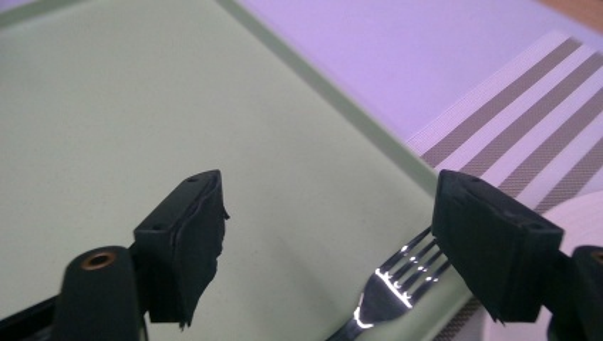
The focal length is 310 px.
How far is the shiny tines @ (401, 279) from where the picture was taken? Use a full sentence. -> In this image, the depth of the shiny tines @ (401, 279) is roughly 160mm.
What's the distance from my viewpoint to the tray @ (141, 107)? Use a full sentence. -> Looking through the camera, the tray @ (141, 107) is about 220mm away.
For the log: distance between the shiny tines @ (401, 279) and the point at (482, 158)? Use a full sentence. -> The distance from the shiny tines @ (401, 279) to the point at (482, 158) is 102mm.
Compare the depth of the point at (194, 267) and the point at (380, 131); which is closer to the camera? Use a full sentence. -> Looking at the point at (194, 267) and the point at (380, 131), the camera sits closer to the point at (194, 267).
